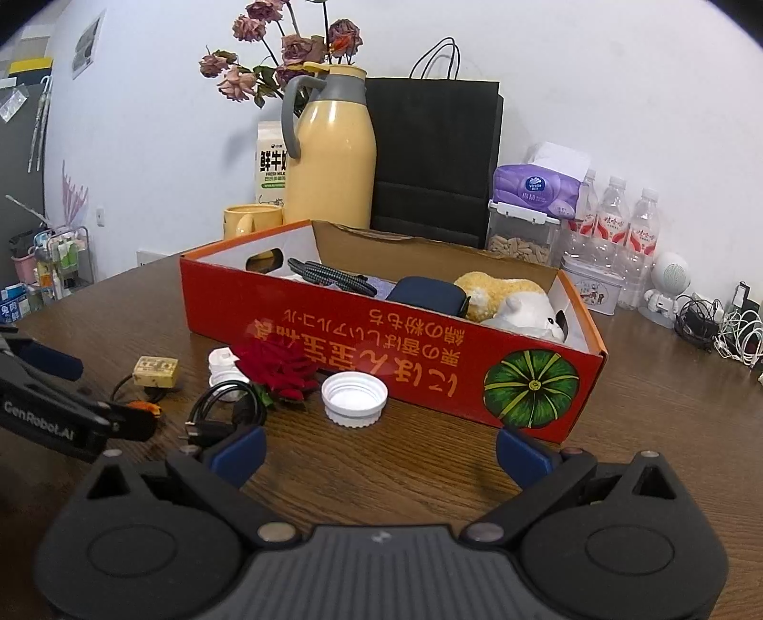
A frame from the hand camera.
> When the yellow mug is spotted before the plush toy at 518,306 during a straight side-to-side glance across the photo, toward which side, right or left, is the glance moving?
Right
> If the cap at 353,397 is tapped gently on its right side as the camera sees it, so it shifts a bit, are the plush toy and the cap at 353,397 further apart or closer together afterwards?
Further apart
> In top-left-origin pixel coordinates, is the y of the red flower at 274,362 minus the y of the yellow mug positive or negative?
Positive
> Would cropping away the left half of the photo leave the yellow mug in it?
No
> Is `depth(the yellow mug) - depth(the cap at 353,397)` positive or negative?
Positive
